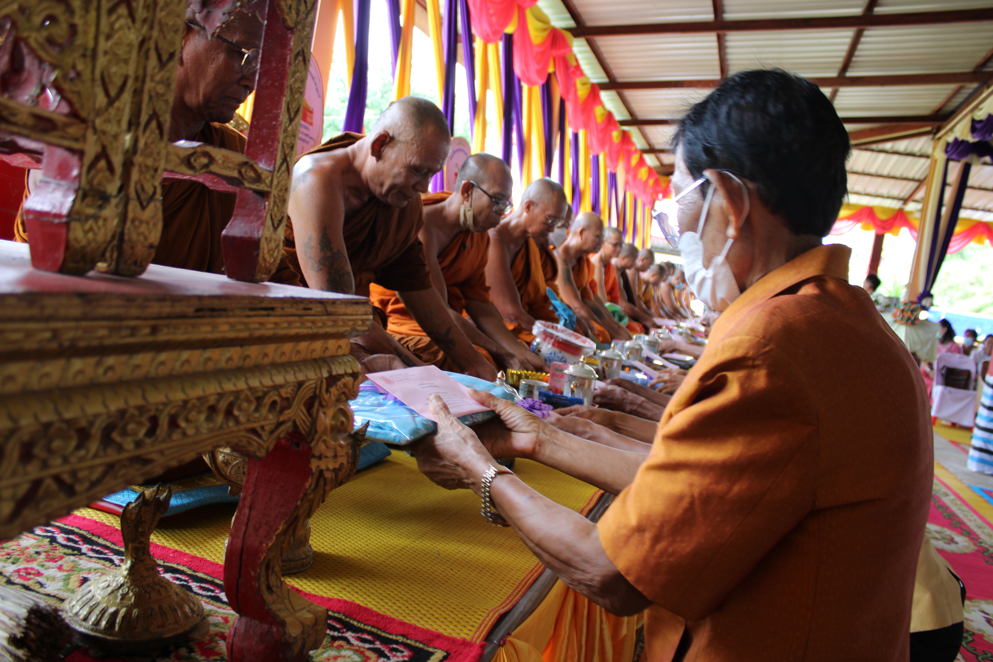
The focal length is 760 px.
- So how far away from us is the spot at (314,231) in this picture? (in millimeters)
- 1749 mm.
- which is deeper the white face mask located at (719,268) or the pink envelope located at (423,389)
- The pink envelope.
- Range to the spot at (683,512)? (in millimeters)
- 800 mm.
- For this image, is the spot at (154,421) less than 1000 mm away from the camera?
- Yep.
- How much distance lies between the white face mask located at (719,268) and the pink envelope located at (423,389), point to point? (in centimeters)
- 48.7 cm.
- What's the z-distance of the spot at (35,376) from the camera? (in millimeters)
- 520 mm.
